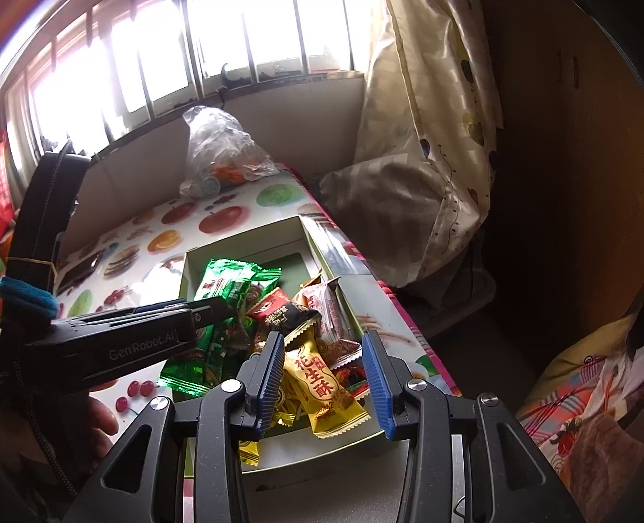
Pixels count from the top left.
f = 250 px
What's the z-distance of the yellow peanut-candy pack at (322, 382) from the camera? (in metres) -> I'd estimate 0.14 metres.
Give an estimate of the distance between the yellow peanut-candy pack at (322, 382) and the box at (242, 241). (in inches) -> My estimate is 8 inches.
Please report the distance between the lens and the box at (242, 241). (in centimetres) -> 28 centimetres.
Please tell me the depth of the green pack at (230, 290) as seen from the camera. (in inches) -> Somewhere near 8 inches.
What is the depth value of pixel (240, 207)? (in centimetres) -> It's about 42 centimetres away.
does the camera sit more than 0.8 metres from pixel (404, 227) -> no
